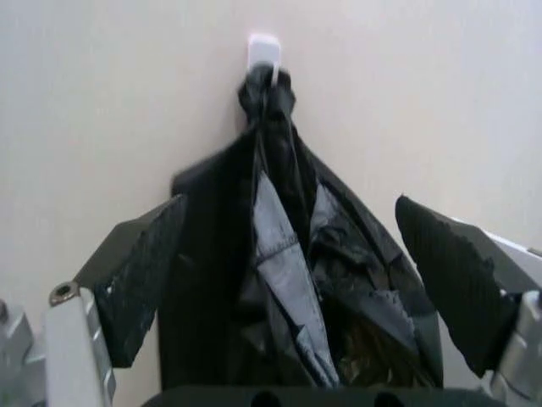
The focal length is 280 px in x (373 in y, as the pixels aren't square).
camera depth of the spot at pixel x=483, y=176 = 75.2 cm
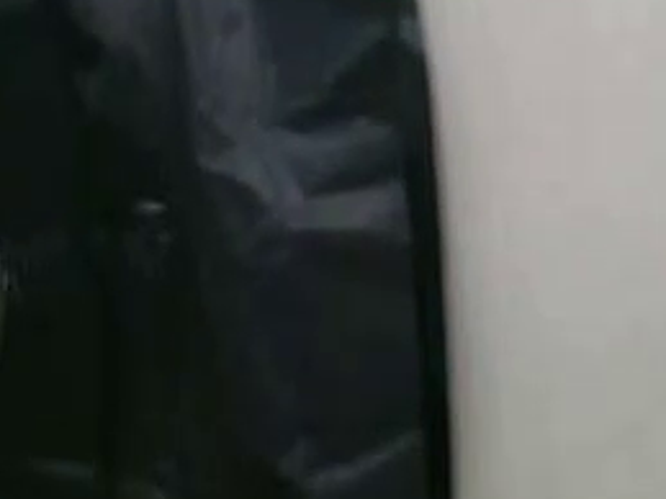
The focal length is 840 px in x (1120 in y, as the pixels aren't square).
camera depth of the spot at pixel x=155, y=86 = 39.3 cm
